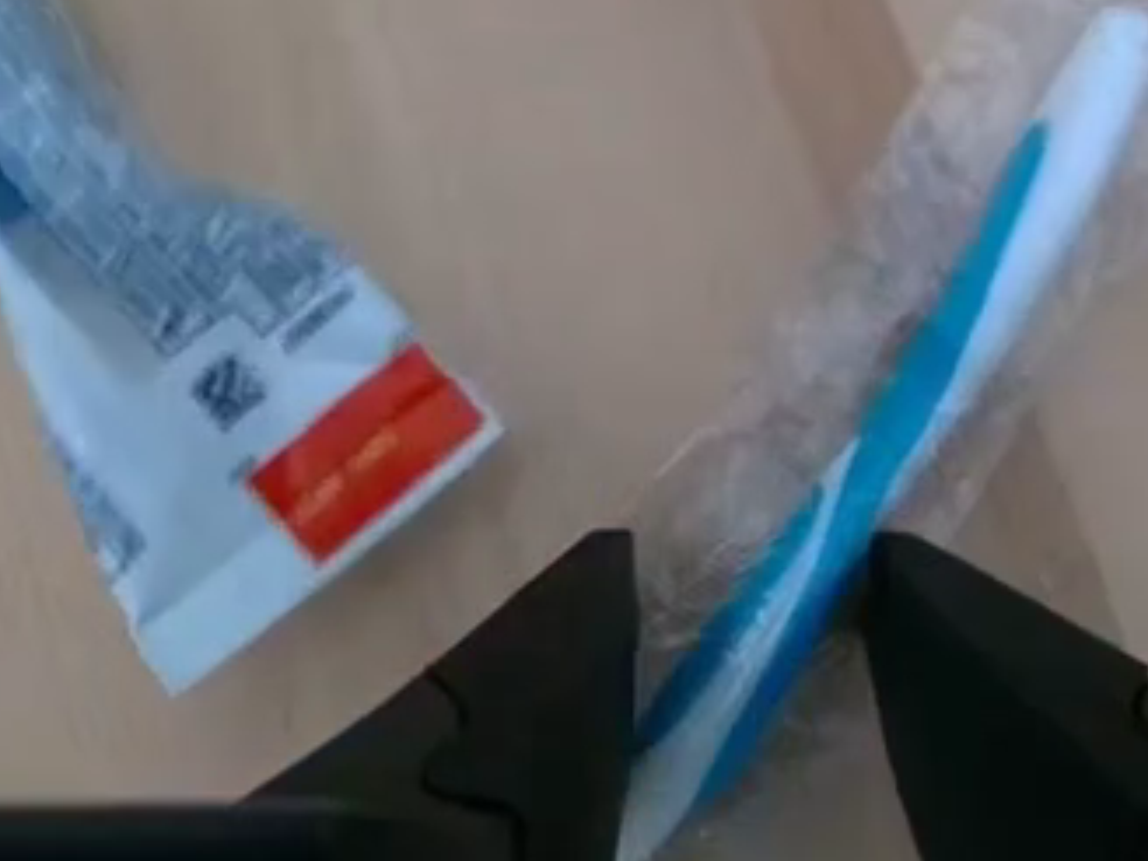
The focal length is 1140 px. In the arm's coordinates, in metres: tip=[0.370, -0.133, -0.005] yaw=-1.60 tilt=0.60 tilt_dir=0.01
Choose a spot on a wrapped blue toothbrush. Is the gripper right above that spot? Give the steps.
Wrapped blue toothbrush: at (908, 456)
Spot straight below the gripper: (757, 592)
Gap right in the picture ≈ 0.014 m
Gap up in the picture ≈ 0.011 m
Picture right, in the arm's axes = (cos(yaw), sin(yaw)) = (cos(-1.60), sin(-1.60)) = (-0.029, -1.000)
Picture up, in the arm's axes = (-sin(yaw), cos(yaw)) = (1.000, -0.029)
Move = gap right × picture right + gap up × picture up = 0.014 × (-0.029, -1.000) + 0.011 × (1.000, -0.029) = (0.011, -0.014) m
New position = tip + move = (0.370, -0.133) + (0.011, -0.014) = (0.381, -0.147) m
Length of the move = √(0.011² + (-0.014)²) = 0.018 m
Lined up (within 0.02 m)? 0.018 < 0.02, so yes
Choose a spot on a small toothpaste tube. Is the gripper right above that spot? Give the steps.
Small toothpaste tube: at (85, 281)
Spot straight below the gripper: (757, 592)
Gap right in the picture ≈ -0.059 m
Gap up in the picture ≈ 0.024 m
Picture right, in the arm's axes = (cos(yaw), sin(yaw)) = (cos(-1.60), sin(-1.60)) = (-0.029, -1.000)
Picture up, in the arm's axes = (-sin(yaw), cos(yaw)) = (1.000, -0.029)
Move = gap right × picture right + gap up × picture up = -0.059 × (-0.029, -1.000) + 0.024 × (1.000, -0.029) = (0.026, 0.058) m
New position = tip + move = (0.370, -0.133) + (0.026, 0.058) = (0.396, -0.075) m
Length of the move = √(0.026² + 0.058²) = 0.064 m
Lined up (within 0.02 m)? 0.064 ≥ 0.02, so no
